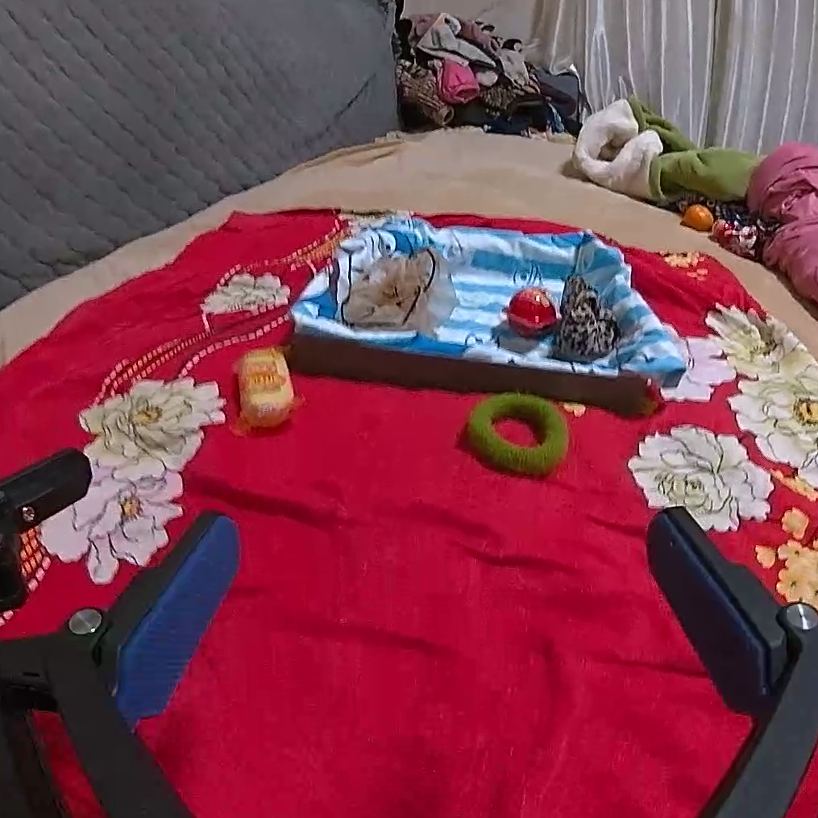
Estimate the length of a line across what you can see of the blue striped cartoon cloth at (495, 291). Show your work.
True span ≈ 32.4 cm
Edge pixels: (322, 270), (652, 311)
Span in pixels = √((652 − 322)² + (311 − 270)²) = 333 px
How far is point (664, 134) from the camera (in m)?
1.10
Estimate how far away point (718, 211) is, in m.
0.89
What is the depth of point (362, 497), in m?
0.29
